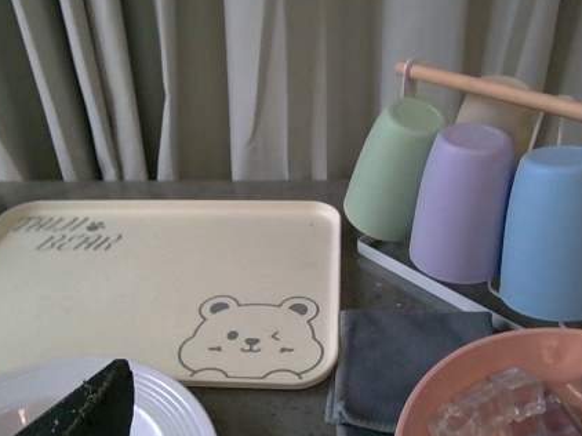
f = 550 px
**distance from camera to the spot at pixel column 32, row 178 (cm)? Number only.**
75.2

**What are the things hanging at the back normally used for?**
Covering a window or giving privacy

**Length of the straight line joining the grey cloth seen at column 406, row 352 and the cup rack seen at column 544, row 100 (cm)? Number only.**
22.3

**Distance from camera to the spot at pixel column 179, row 60 minus distance to the cup rack seen at column 544, row 100: what is it (cm)? Number only.**
22.0

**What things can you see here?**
I can see a cream tray with a bear drawing, colourful cups on a rack, a grey cloth, a white plate, a pinkish-orange bowl with clear chunks in it, and curtains behind.

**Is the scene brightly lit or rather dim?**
Rather dim, with soft light

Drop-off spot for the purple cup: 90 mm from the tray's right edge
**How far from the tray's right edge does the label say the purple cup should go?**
The label says it should go 90 mm from the tray's right edge.

